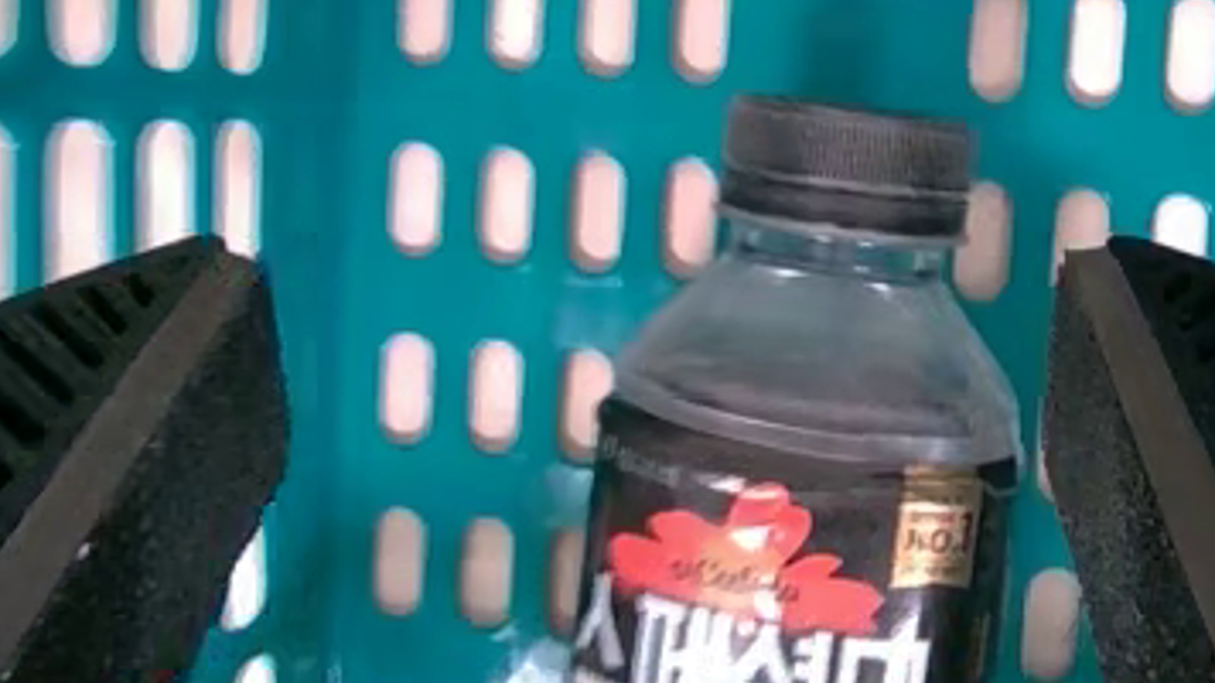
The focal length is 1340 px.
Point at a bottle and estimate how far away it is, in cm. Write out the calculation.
Pixel: (810, 418)
Edge pixels: (590, 537), (1000, 587)
Apparent span = √((1000 - 590)² + (587 - 537)²) = 413 px
Physical span ≈ 6.0 cm
Distance from the camera = focal length × physical span / apparent span = 1340 × 6.0 / 413 = 19.5 cm
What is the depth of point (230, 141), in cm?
22.5
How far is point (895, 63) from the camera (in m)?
0.25
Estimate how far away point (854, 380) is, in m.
0.19
